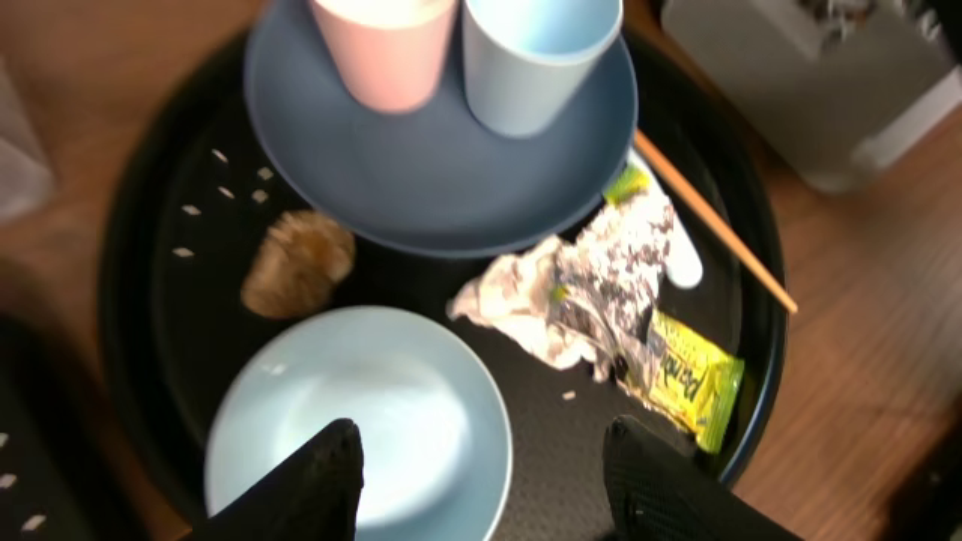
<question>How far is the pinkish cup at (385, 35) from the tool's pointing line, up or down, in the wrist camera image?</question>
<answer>71 mm up.</answer>
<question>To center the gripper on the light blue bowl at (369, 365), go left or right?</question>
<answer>Left.</answer>
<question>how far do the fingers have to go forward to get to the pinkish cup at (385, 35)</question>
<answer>173 mm.</answer>
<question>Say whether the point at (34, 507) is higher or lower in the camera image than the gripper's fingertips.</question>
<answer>Lower.</answer>
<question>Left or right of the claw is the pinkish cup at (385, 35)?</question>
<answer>Left.</answer>
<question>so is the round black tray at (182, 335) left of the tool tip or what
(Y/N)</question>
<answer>Y.</answer>
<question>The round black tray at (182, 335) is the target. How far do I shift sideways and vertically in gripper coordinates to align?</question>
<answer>149 mm left / 62 mm down.</answer>
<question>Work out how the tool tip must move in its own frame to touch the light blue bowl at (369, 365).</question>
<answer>55 mm left / 71 mm down / 119 mm forward.</answer>
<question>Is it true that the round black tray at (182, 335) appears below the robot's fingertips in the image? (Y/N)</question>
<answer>N.</answer>
